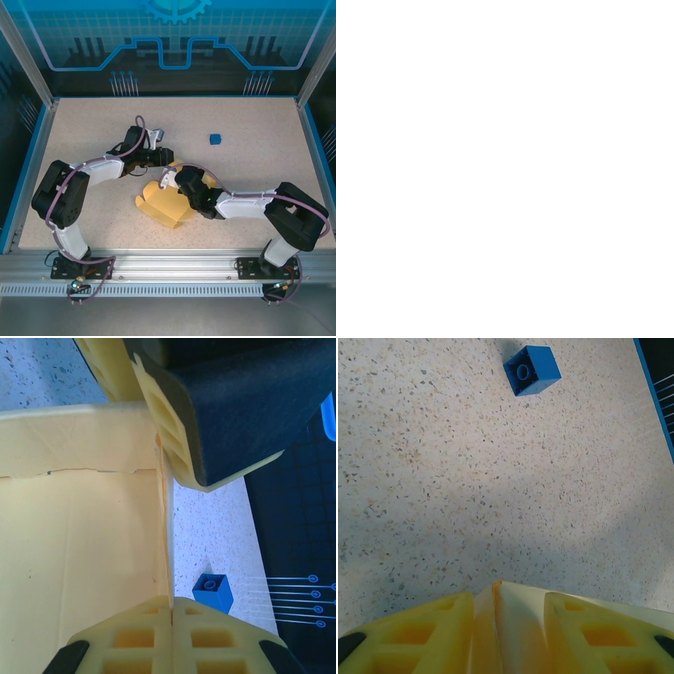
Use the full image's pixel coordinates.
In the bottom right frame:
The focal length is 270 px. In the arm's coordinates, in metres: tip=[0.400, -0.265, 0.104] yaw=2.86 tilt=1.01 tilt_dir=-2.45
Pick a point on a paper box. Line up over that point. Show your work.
Paper box: at (523, 639)
Where the gripper would land: (505, 605)
Error right in the picture ≈ 0.003 m
Error up in the picture ≈ -0.012 m
Picture right, in the arm's axes = (cos(yaw), sin(yaw)) = (cos(2.86), sin(2.86)) = (-0.961, 0.278)
Picture up, in the arm's axes = (-sin(yaw), cos(yaw)) = (-0.278, -0.961)
Move = error right × picture right + error up × picture up = 0.003 × (-0.961, 0.278) + (-0.012) × (-0.278, -0.961) = (0.000, 0.012) m
Goal = tip + move = (0.400, -0.265) + (0.000, 0.012) = (0.400, -0.253) m
Distance to move = √(0.000² + 0.012²) = 0.012 m
Lined up before moving (within 0.02 m)? 0.012 < 0.02, so yes
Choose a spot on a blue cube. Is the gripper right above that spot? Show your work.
Blue cube: at (531, 369)
Where the gripper would land: (505, 605)
Error right in the picture ≈ 0.080 m
Error up in the picture ≈ 0.194 m
Picture right, in the arm's axes = (cos(yaw), sin(yaw)) = (cos(2.86), sin(2.86)) = (-0.961, 0.278)
Picture up, in the arm's axes = (-sin(yaw), cos(yaw)) = (-0.278, -0.961)
Move = error right × picture right + error up × picture up = 0.080 × (-0.961, 0.278) + 0.194 × (-0.278, -0.961) = (-0.131, -0.164) m
Goal = tip + move = (0.400, -0.265) + (-0.131, -0.164) = (0.269, -0.429) m
Distance to move = √((-0.131)² + (-0.164)²) = 0.210 m
Lined up (within 0.02 m)? 0.210 ≥ 0.02, so no
